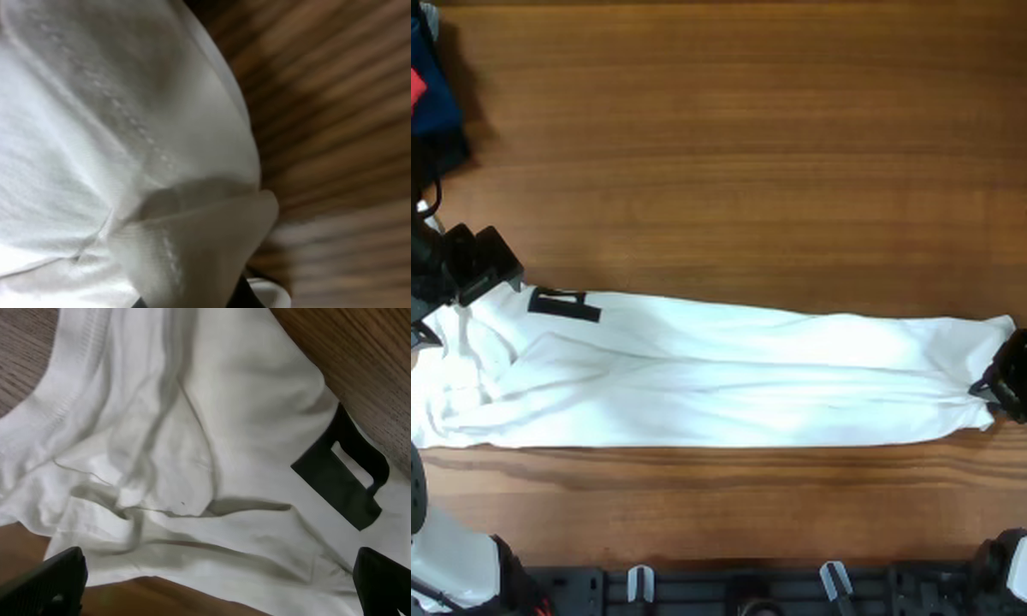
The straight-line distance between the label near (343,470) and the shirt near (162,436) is 4.8 inches.
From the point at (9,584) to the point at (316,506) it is 7.3 inches.
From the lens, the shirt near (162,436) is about 6.6 inches away.
